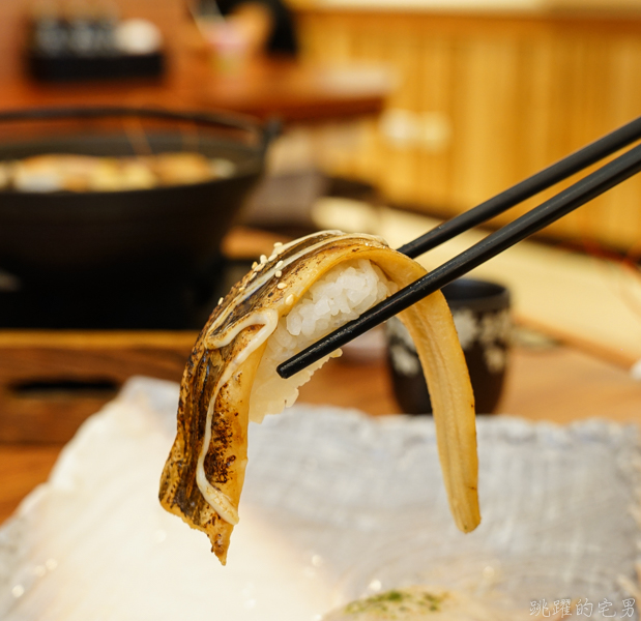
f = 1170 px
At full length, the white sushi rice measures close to 0.07 meters.
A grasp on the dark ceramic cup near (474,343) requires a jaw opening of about 0.07 meters.
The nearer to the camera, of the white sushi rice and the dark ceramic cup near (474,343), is the white sushi rice.
